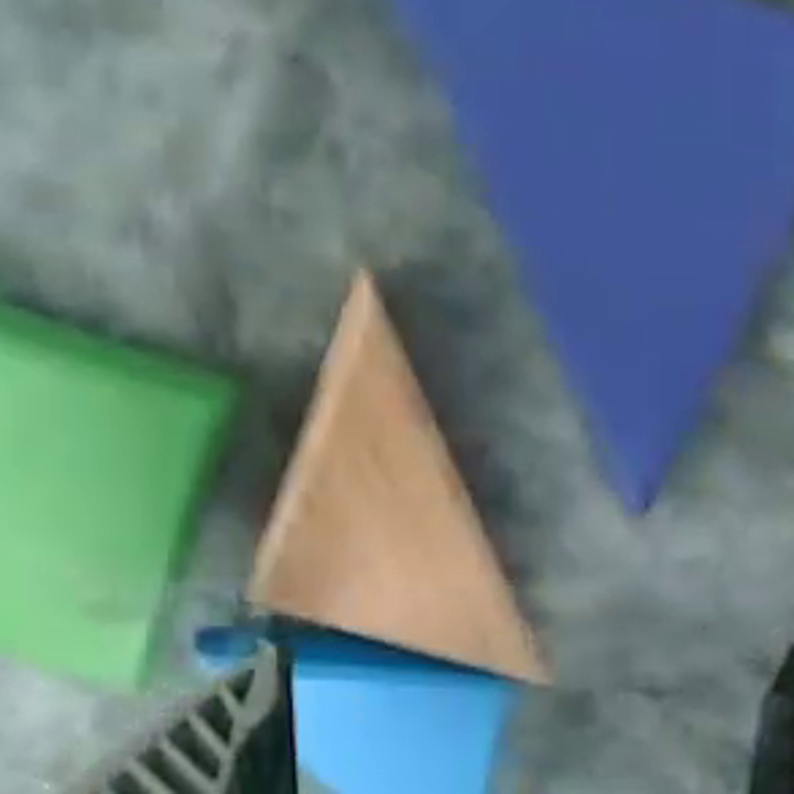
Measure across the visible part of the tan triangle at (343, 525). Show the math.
Actual size ~ 2.1 cm
Edges: (253, 566), (458, 473)
Apparent size = sqrt((458 - 253)**2 + (566 - 473)**2) = 225 px
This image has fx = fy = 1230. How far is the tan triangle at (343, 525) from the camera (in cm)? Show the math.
Distance from the camera = focal length * actual size / apparent size = 1230 * 2.1 / 225 = 11.5 cm
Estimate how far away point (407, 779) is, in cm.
12.4
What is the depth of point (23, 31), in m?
0.100
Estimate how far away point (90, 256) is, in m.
0.109
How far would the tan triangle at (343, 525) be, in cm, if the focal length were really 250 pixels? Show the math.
Distance from the camera = focal length * actual size / apparent size = 250 * 2.1 / 225 = 2.3 cm
